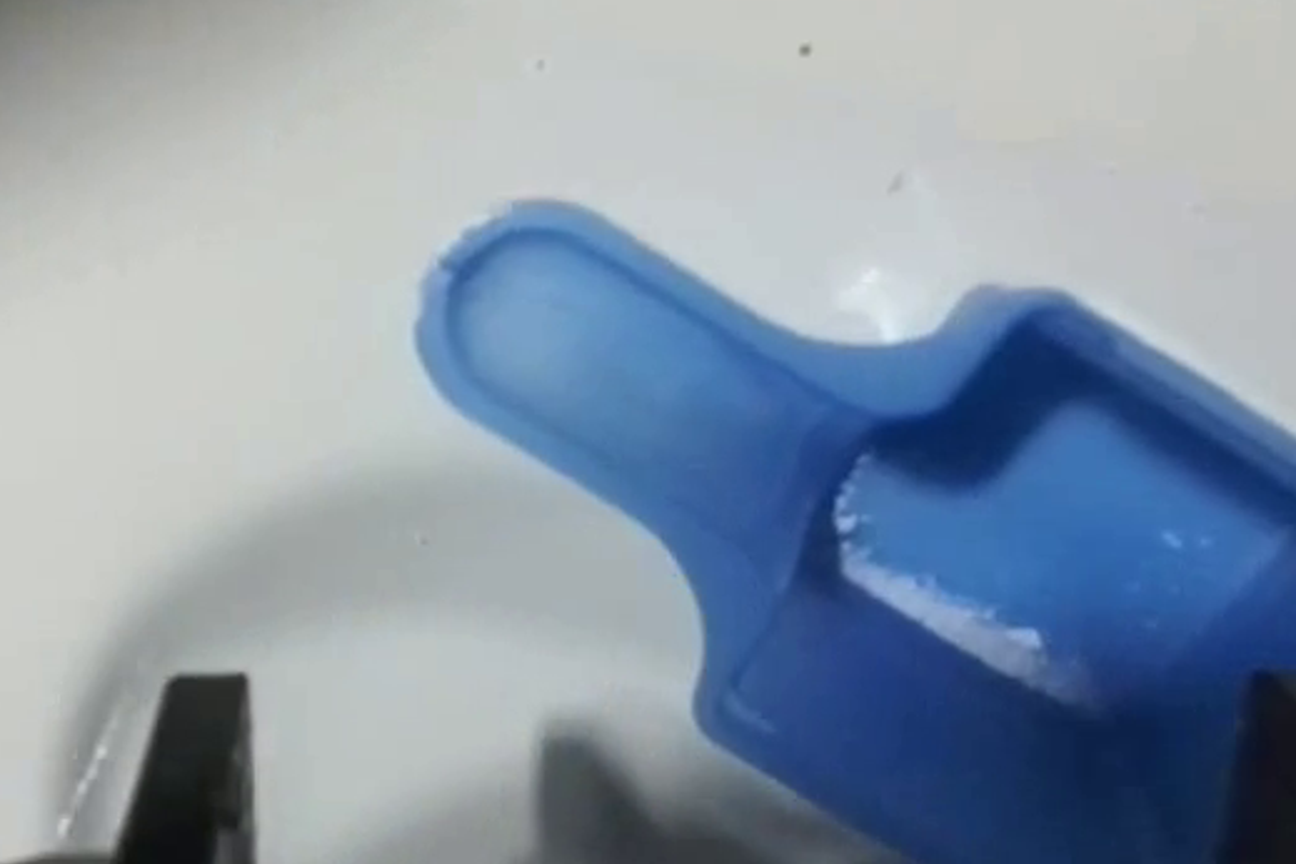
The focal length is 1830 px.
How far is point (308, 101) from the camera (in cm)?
22.9
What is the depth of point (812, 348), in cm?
22.9
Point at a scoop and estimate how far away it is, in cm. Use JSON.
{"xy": [1002, 533], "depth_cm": 23.2}
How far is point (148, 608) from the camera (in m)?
0.258
